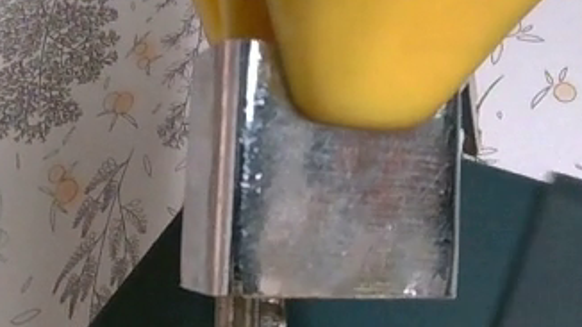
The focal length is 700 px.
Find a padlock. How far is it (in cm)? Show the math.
Pixel: (349, 211)
Endpoints: (187, 167), (460, 179)
Apparent span = sqrt((460 - 187)**2 + (179 - 167)**2) = 273 px
Real span ~ 3.0 cm
Depth = focal length * real span / apparent span = 700 * 3.0 / 273 = 7.7 cm
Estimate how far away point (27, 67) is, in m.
0.350
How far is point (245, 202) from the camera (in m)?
0.070
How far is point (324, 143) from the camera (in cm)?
7.3
